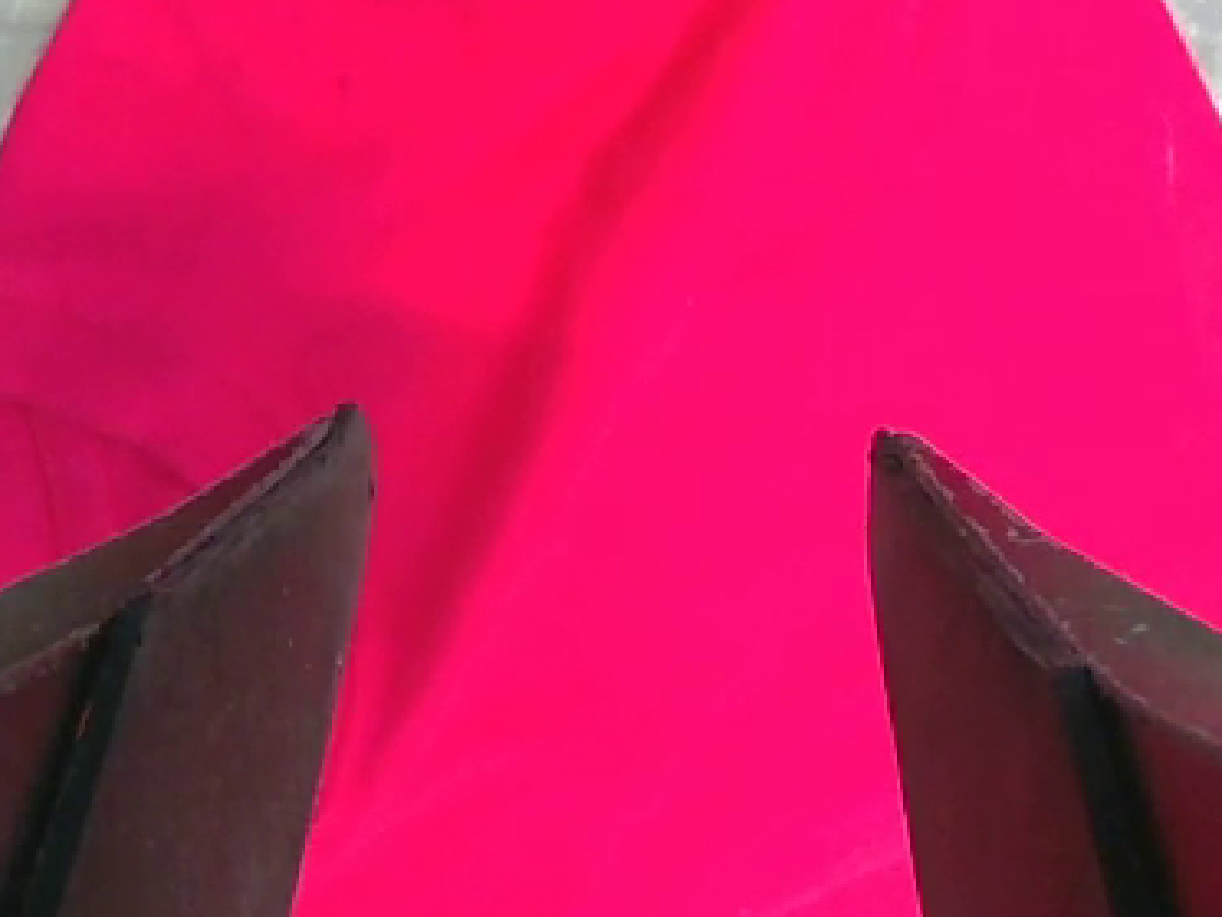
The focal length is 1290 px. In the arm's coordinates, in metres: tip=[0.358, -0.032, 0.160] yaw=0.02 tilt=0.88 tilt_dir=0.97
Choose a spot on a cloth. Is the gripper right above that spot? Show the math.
Cloth: pixel (612, 60)
Spot straight below the gripper: (243, 269)
Offset right in the image ≈ 0.086 m
Offset up in the image ≈ 0.042 m
Image right, in the arm's axes = (cos(yaw), sin(yaw)) = (cos(0.02), sin(0.02)) = (1.000, 0.020)
Image up, in the arm's axes = (-sin(yaw), cos(yaw)) = (-0.020, 1.000)
Move = offset right × image right + offset up × image up = 0.086 × (1.000, 0.020) + 0.042 × (-0.020, 1.000) = (0.085, 0.044) m
New position = tip + move = (0.358, -0.032) + (0.085, 0.044) = (0.443, 0.012) m
Distance to move = √(0.085² + 0.044²) = 0.096 m
Lined up (within 0.02 m)? 0.096 ≥ 0.02, so no
